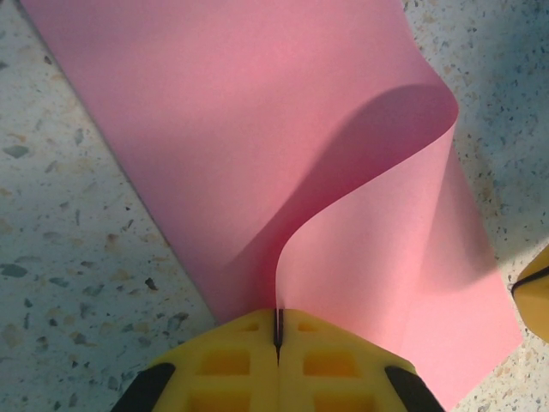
(1) What's the distance between the surface at column 295, row 366 and the surface at column 510, row 93 in cm? No need to be exact. Write numbers in words.
Solution: Twelve centimetres
(2) what depth is the surface at column 515, row 132 at
I need it in cm. No need to be exact. Write numbers in words.
Solution: Twelve centimetres
(3) From this vantage point, how far off is the surface at column 510, row 93 in cm? No need to be exact. Write numbers in words.
Solution: Twelve centimetres
